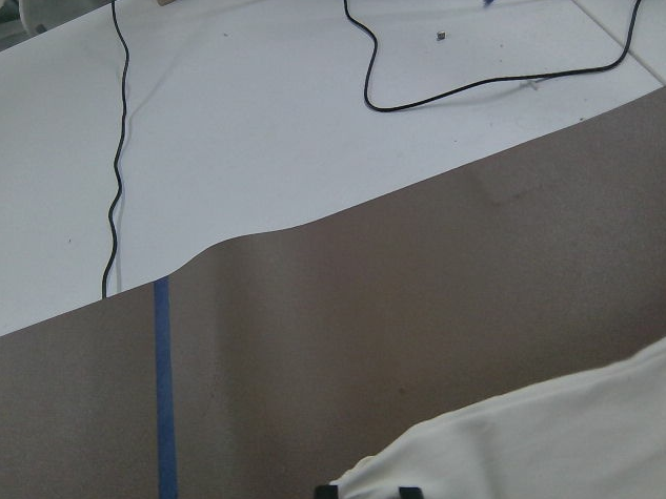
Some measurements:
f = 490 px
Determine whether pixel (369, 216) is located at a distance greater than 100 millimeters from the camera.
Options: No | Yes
Yes
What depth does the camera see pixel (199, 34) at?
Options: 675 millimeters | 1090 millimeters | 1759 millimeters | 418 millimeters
675 millimeters
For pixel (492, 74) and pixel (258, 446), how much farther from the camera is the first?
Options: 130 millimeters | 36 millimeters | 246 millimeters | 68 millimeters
246 millimeters
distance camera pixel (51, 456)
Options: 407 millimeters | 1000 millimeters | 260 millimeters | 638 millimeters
260 millimeters
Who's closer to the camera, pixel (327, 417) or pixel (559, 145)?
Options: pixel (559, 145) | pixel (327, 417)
pixel (327, 417)
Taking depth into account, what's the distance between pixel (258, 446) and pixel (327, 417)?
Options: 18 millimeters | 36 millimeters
36 millimeters
